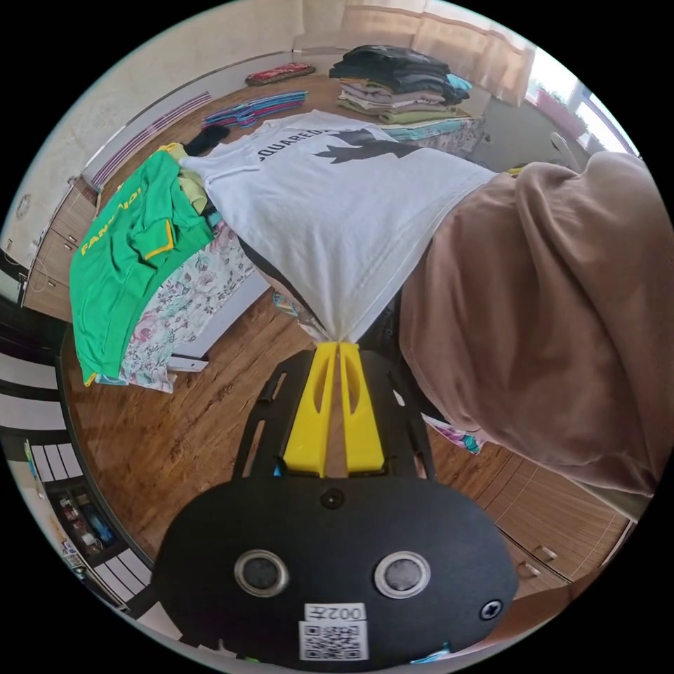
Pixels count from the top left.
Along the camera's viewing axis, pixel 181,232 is 0.401 m out.
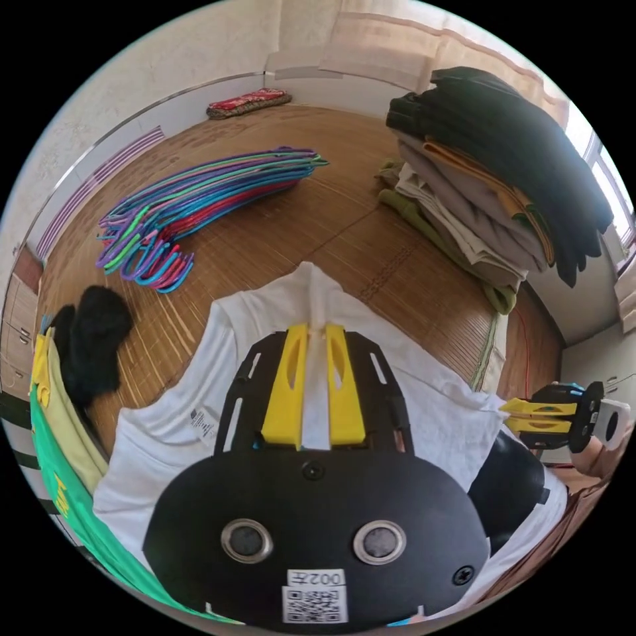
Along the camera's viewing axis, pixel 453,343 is 0.279 m out.
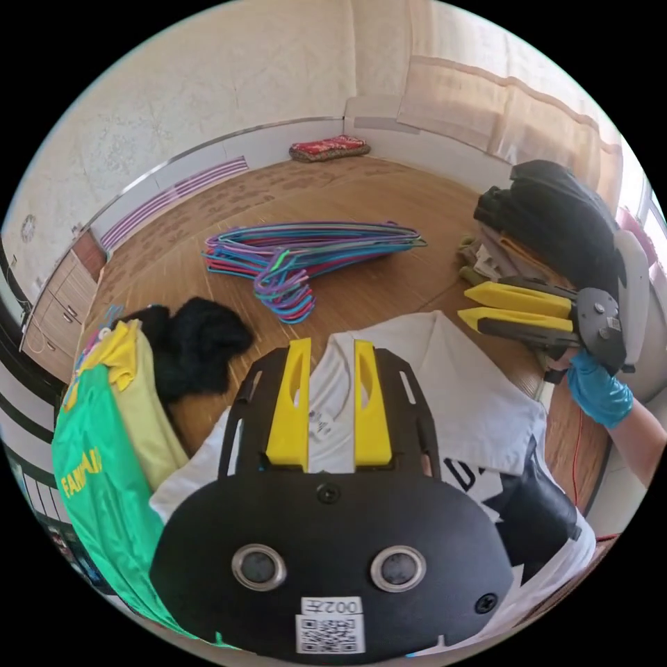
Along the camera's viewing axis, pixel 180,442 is 0.301 m out.
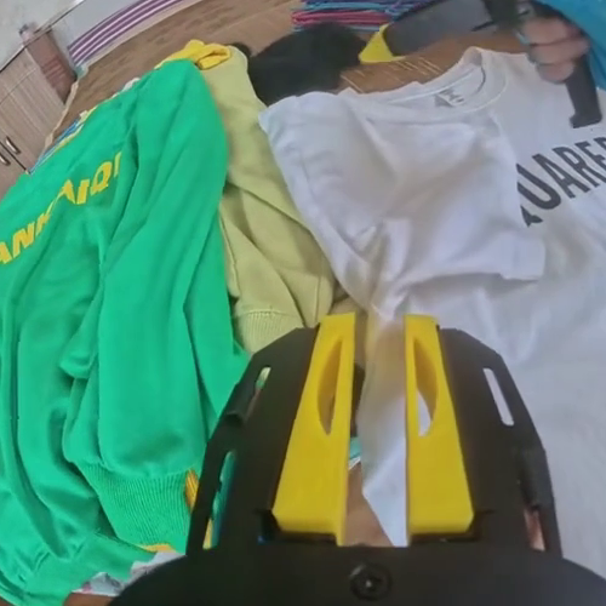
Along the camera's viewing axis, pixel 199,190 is 0.348 m out.
